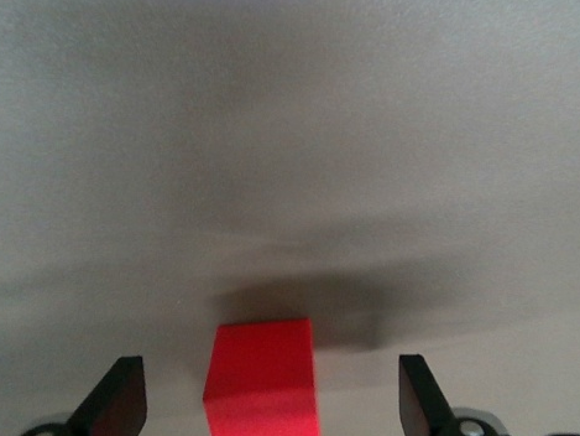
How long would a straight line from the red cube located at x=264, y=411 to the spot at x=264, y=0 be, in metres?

0.125 m

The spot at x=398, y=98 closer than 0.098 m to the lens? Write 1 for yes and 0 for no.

0

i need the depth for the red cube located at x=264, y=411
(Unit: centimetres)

15.6 cm

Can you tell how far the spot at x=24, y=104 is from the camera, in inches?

5.7 in

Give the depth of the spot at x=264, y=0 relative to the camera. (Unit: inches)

5.2 in

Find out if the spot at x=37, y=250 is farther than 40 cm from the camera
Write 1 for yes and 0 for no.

0

